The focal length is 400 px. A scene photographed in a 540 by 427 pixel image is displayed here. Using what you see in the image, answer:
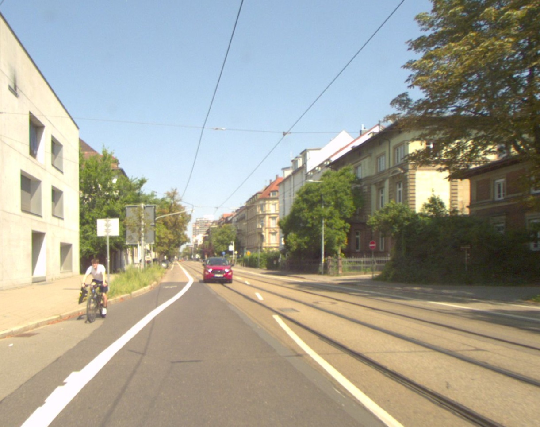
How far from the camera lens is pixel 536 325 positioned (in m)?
10.6

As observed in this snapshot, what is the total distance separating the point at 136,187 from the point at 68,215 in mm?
10435

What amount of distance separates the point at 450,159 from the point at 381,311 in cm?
959

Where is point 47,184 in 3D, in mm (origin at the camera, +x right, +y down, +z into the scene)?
(-13893, -1896, 23189)

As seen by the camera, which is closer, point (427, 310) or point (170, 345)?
point (170, 345)

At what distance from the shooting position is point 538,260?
23.7 metres

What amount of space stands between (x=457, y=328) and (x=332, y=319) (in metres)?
2.60

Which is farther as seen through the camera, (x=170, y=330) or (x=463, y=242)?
(x=463, y=242)

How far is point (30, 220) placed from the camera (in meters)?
19.9

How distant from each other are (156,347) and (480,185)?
28836 millimetres

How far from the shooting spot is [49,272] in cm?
2260

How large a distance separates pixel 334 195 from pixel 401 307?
87.1ft

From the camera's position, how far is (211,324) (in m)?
9.36

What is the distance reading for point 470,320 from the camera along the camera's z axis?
35.8 ft

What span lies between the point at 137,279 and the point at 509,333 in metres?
17.1

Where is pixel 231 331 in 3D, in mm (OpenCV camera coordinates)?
(-905, 2588, 8591)

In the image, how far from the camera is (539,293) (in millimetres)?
18959

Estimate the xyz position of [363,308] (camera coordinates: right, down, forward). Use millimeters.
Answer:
(2674, 2947, 12898)

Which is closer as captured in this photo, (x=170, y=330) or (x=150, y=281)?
(x=170, y=330)

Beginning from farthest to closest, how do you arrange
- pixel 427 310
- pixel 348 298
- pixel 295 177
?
pixel 295 177 > pixel 348 298 > pixel 427 310

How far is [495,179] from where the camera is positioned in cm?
2992

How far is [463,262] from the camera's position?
2466 centimetres

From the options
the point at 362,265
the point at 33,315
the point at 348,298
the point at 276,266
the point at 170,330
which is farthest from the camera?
the point at 276,266
